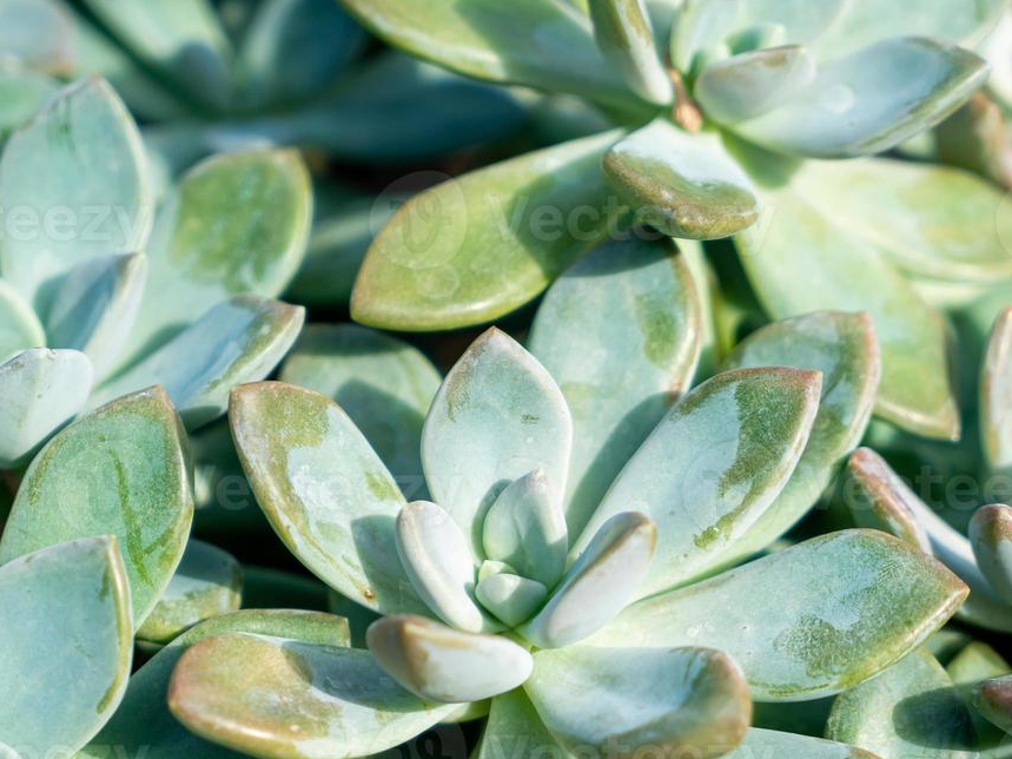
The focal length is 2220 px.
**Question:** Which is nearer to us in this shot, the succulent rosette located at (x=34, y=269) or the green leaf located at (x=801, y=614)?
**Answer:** the green leaf

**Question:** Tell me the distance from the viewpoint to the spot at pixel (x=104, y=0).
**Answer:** approx. 15.3 inches

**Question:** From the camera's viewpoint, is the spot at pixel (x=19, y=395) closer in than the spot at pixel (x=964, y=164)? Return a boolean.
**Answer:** true

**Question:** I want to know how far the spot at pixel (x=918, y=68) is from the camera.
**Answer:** approx. 13.1 inches

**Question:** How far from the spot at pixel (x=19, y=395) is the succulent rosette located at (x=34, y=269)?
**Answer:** approx. 1.8 inches

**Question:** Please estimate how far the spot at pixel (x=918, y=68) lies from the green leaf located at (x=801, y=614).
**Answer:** approx. 3.6 inches

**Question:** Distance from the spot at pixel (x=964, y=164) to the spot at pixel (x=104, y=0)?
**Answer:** approx. 6.0 inches

